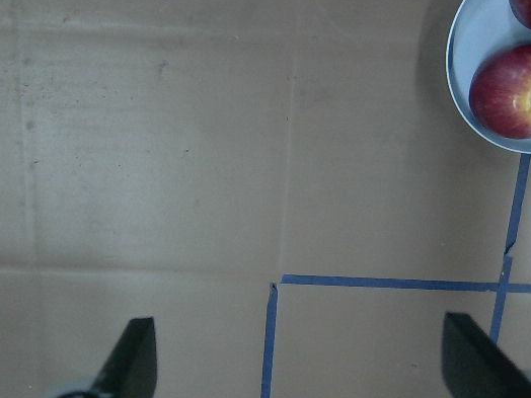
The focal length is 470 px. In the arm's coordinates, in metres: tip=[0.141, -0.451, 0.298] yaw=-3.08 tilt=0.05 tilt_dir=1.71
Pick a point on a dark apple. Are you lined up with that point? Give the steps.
Dark apple: at (524, 88)
Spot straight below the gripper: (273, 171)
Error right in the image ~ 0.200 m
Error up in the image ~ 0.078 m
Image right, in the arm's axes = (cos(yaw), sin(yaw)) = (cos(-3.08), sin(-3.08)) = (-0.998, -0.062)
Image up, in the arm's axes = (-sin(yaw), cos(yaw)) = (0.062, -0.998)
Move = error right * image right + error up * image up = 0.200 * (-0.998, -0.062) + 0.078 * (0.062, -0.998) = (-0.195, -0.090) m
New position = tip + move = (0.141, -0.451) + (-0.195, -0.090) = (-0.054, -0.541) m
Distance to move = sqrt((-0.195)**2 + (-0.090)**2) = 0.215 m
Lined up (within 0.02 m)? 0.215 >= 0.02, so no
